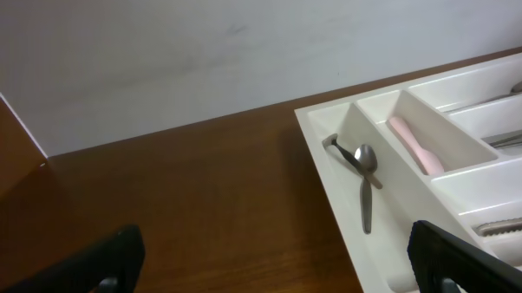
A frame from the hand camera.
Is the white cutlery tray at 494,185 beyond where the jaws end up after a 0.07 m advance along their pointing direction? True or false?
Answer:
true
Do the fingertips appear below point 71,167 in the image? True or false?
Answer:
True.
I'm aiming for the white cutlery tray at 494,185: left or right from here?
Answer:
Right.
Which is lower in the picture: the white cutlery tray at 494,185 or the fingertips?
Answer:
The fingertips.
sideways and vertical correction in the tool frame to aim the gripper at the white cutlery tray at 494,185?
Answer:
0.211 m right; 0.089 m down.
